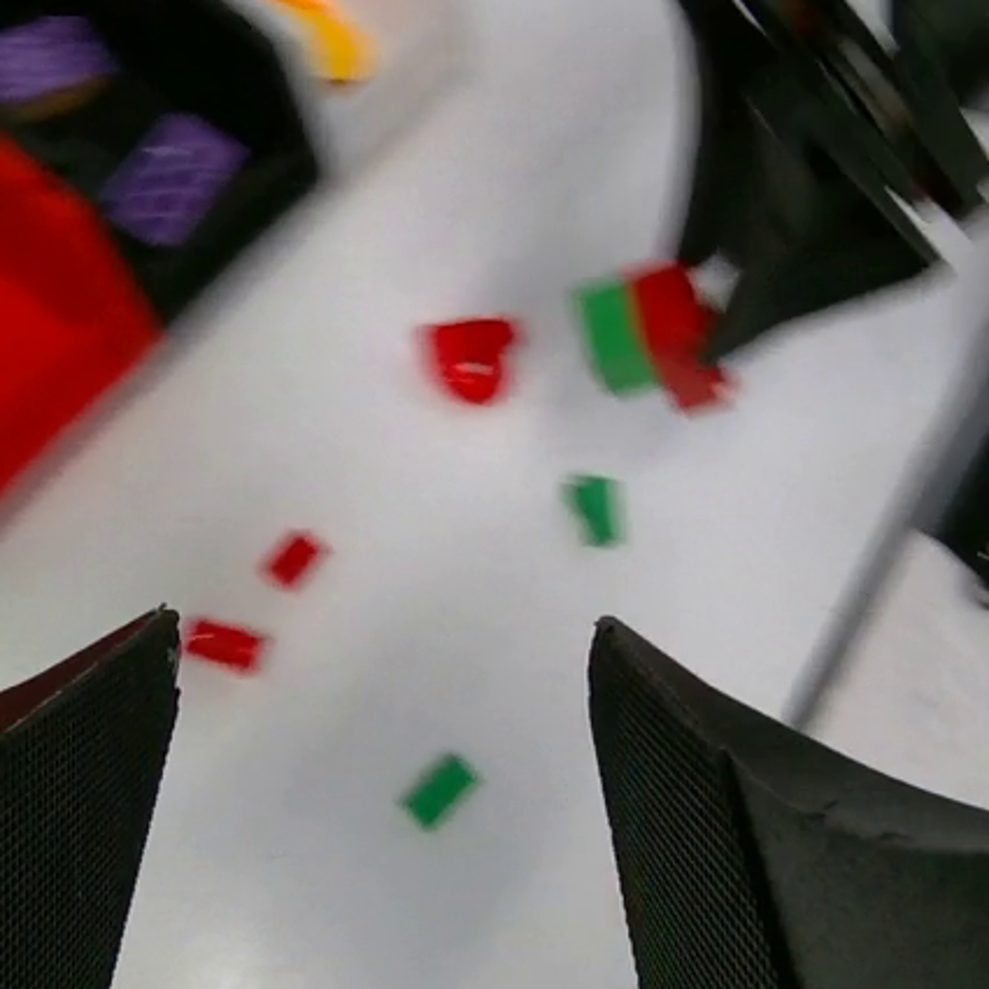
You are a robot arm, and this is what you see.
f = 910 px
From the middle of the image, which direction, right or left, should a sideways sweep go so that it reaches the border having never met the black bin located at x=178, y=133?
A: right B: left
A
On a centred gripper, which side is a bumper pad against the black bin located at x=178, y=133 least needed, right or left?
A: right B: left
A
